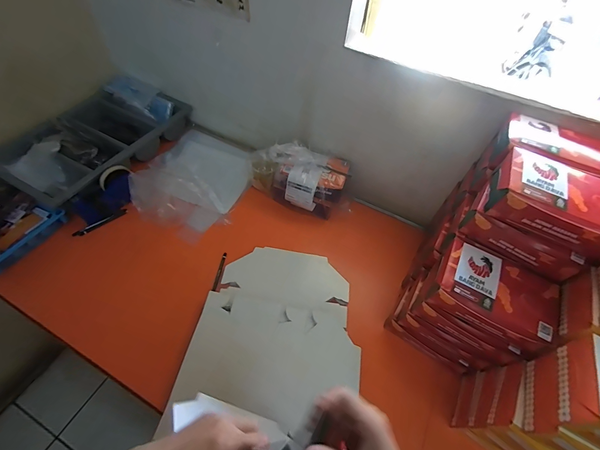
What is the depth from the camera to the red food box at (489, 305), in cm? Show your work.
Opposite edges: (429, 273), (556, 335)
Physical size parallel to the image plane ≈ 23.7 cm
Size in pixels = √((556 − 429)² + (335 − 273)²) = 141 px
Focal length ≈ 300 px
Depth = focal length × physical size / size in pixels = 300 × 23.7 / 141 = 50.4 cm
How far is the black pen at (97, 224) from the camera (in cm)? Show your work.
Opposite edges: (73, 236), (127, 209)
Physical size parallel to the image plane ≈ 16.0 cm
Size in pixels = √((127 − 73)² + (236 − 209)²) = 60 px
Depth = focal length × physical size / size in pixels = 300 × 16.0 / 60 = 80.0 cm
